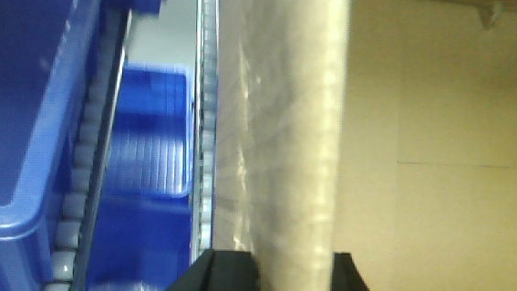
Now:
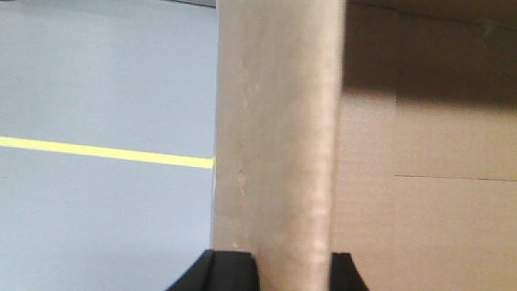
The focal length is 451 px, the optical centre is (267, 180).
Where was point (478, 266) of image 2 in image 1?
[483, 262]
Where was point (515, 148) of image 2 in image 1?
out of view
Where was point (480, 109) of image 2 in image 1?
[491, 99]
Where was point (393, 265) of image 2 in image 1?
[396, 262]
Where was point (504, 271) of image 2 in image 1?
[510, 266]
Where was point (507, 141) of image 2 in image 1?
out of view
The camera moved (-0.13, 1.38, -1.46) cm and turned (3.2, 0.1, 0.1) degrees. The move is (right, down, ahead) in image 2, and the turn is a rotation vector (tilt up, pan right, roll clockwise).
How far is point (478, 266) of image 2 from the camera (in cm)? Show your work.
Match in image 1: (483, 262)
Lens distortion: small
Without the rotation = (483, 262) rotated by (-3.2, -0.1, -0.1) degrees = (485, 288)
Disparity in y = 288 − 266 = 22 px
Pixels from centre = 288 − 180 = 108 px
Depth = (focal length × move down − pixels from centre × move ahead) / disparity = (451 × 1.38 − 108 × (-1.46)) / 22 = (622.38 − (-157.68)) / 22 = 780.06 / 22 = 35.5 cm
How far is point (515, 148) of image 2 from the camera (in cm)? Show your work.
Match in image 1: out of view, so can't triangulate
Estimated depth ≈ 37.3 cm
